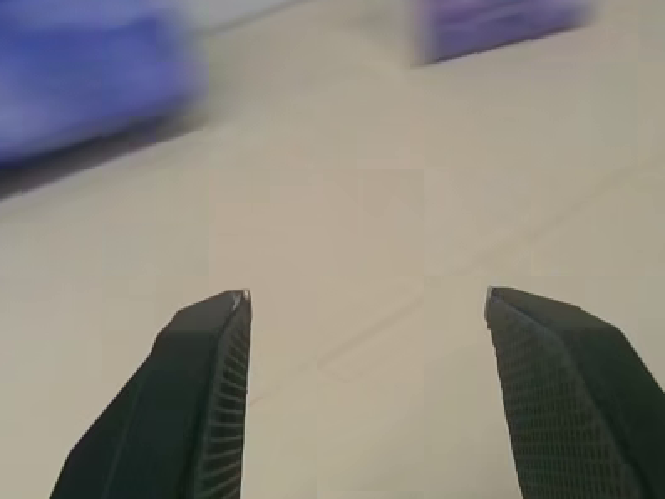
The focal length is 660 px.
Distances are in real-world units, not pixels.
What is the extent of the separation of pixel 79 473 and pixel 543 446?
5.3 cm

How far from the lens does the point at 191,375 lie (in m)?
0.07

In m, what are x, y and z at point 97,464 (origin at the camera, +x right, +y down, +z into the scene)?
(-0.023, 0.021, 0.064)

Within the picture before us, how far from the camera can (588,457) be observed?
68 mm

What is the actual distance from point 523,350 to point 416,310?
0.457 ft

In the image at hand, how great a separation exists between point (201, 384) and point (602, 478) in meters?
0.04

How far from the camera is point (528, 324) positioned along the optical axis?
3.37 inches

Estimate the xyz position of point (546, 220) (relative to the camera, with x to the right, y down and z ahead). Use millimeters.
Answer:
(85, -12, 266)

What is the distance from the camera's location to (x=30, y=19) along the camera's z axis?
0.34m

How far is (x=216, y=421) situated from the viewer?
70 millimetres

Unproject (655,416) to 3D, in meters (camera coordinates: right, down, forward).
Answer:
(0.032, 0.017, 0.066)

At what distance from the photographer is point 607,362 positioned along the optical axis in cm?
7.3

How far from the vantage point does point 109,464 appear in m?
0.06

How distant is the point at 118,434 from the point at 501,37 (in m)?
0.43

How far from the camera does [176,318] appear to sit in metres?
0.08

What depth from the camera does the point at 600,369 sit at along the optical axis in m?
0.07

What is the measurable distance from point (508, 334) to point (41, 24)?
33.4cm
